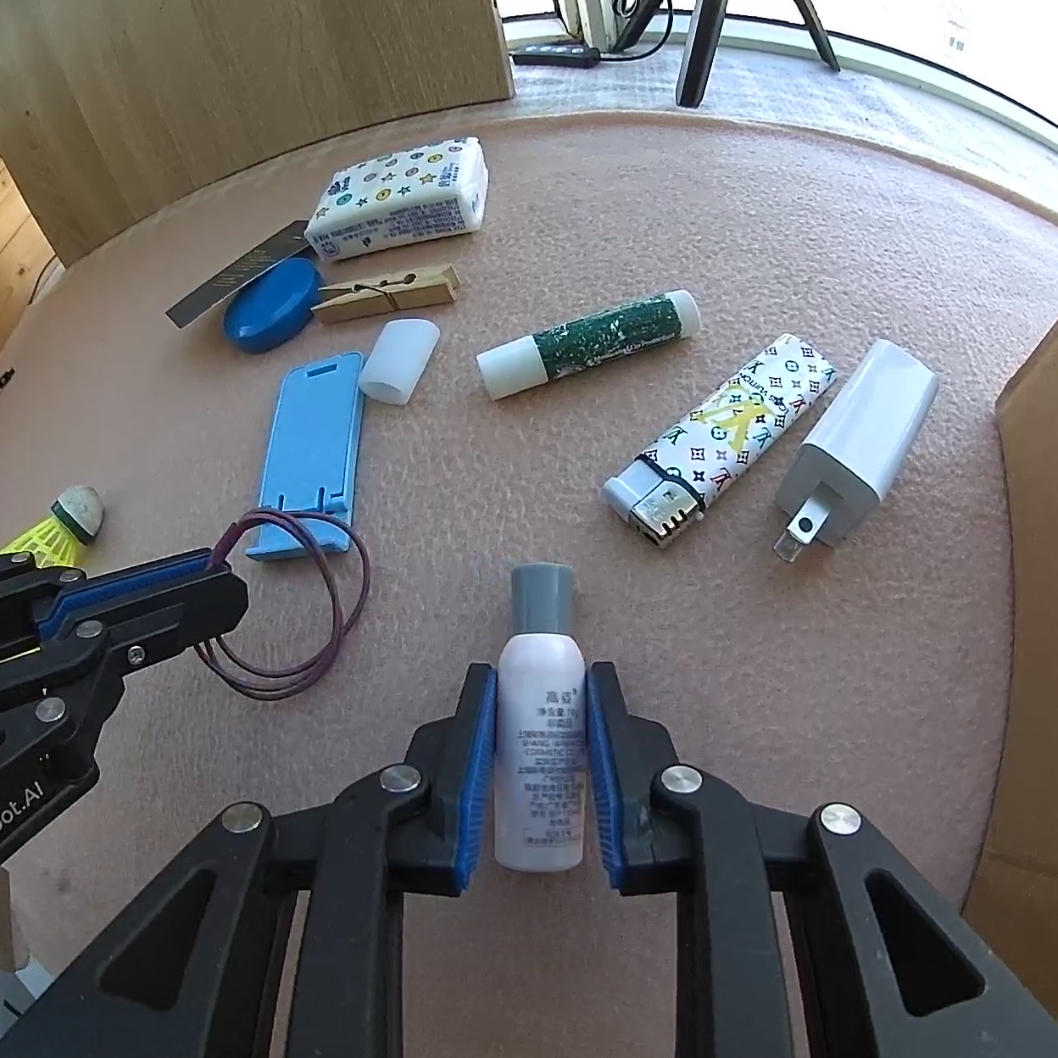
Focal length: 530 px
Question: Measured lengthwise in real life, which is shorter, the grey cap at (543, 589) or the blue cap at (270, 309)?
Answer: the grey cap

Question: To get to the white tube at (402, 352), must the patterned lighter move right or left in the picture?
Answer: left

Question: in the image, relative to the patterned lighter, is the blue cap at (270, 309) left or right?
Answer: left

